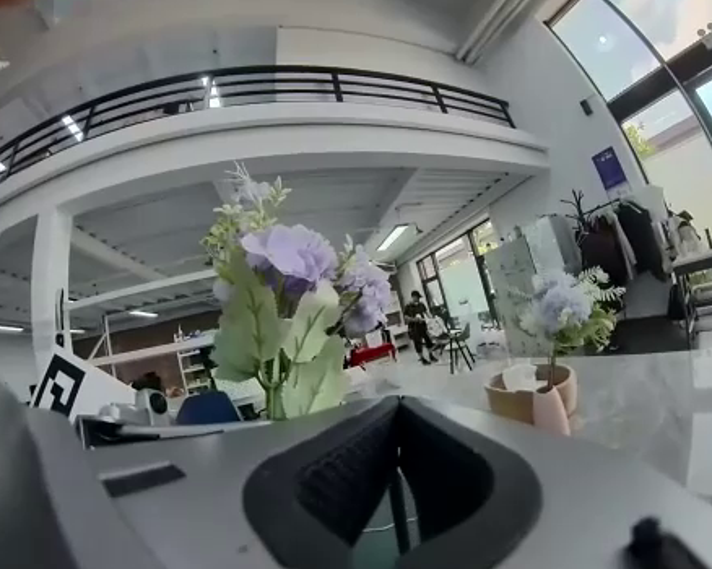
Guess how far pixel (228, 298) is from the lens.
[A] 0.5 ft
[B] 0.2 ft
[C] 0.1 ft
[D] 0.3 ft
A

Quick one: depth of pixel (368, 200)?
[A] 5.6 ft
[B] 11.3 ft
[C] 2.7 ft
B

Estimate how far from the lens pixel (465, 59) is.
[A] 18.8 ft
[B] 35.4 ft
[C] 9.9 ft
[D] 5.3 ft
C

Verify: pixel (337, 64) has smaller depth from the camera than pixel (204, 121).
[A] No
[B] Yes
A

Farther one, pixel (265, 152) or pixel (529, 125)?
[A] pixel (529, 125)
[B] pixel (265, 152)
A

